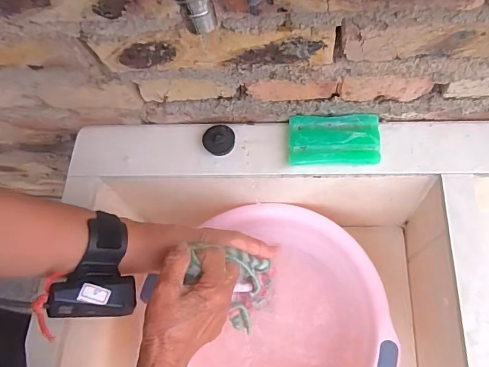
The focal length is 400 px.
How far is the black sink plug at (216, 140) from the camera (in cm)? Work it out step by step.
Opposite edges: (201, 140), (235, 140)
Real size ≈ 4.0 cm
Size in pixels = 235 − 201 = 34 px
Distance from the camera = focal length × real size ÷ size in pixels = 400 × 4.0 ÷ 34 = 47.1 cm
